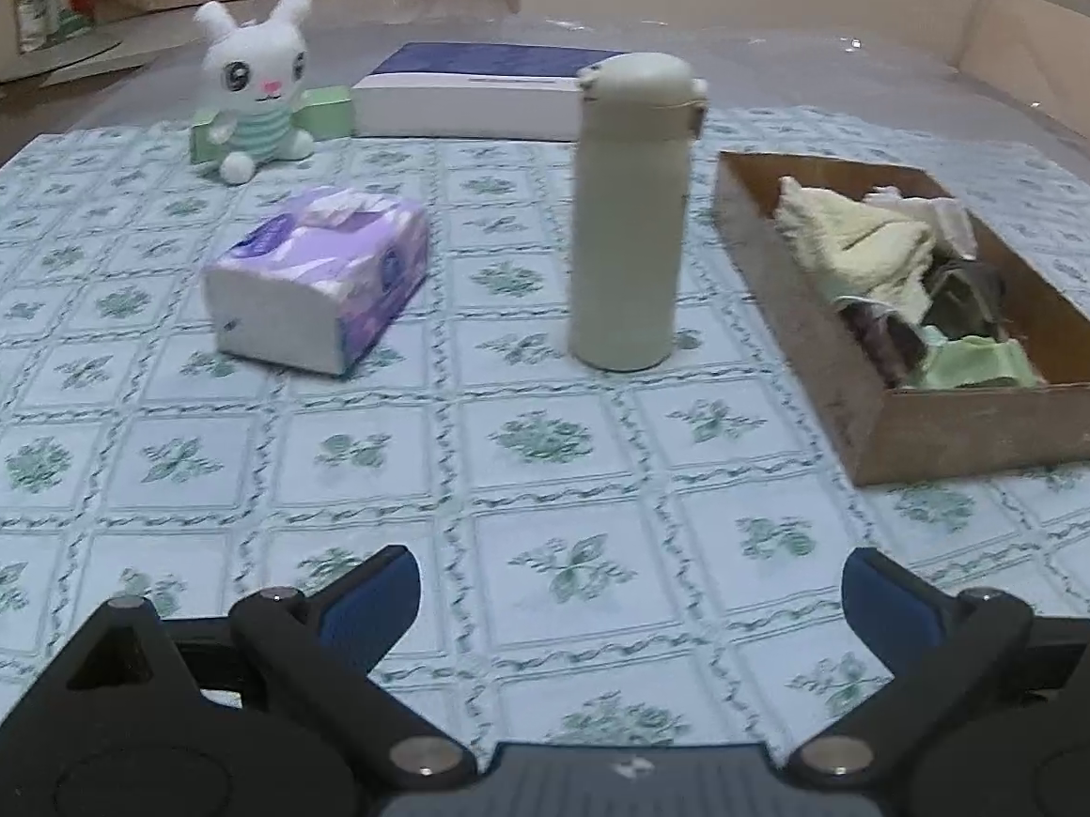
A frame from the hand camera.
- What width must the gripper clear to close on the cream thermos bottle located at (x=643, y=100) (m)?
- 0.06 meters
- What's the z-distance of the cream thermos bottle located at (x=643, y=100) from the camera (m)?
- 0.34 meters
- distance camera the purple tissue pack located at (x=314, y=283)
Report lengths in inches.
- 14 inches
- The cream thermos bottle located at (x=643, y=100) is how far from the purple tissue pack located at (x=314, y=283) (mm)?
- 203 millimeters
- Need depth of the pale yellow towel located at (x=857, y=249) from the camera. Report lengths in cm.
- 49 centimeters
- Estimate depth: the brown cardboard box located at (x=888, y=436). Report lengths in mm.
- 349 millimeters
